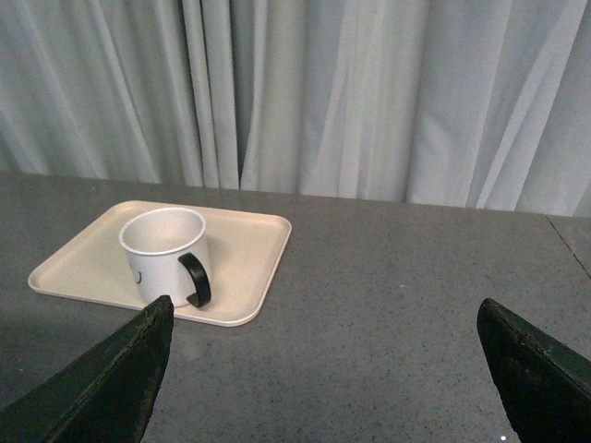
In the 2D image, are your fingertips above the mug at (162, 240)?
No.

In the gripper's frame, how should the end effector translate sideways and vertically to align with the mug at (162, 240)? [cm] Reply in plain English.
The in-plane displacement from the gripper axis to the mug at (162, 240) amounts to 17.5 centimetres left and 17.6 centimetres down.

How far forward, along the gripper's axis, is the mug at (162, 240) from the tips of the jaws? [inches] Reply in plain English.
The fingertips would draw level with the mug at (162, 240) after a forward move of 12.3 inches.

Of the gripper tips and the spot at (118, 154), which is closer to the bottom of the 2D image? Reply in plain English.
The gripper tips are closer to the bottom edge than the spot at (118, 154).

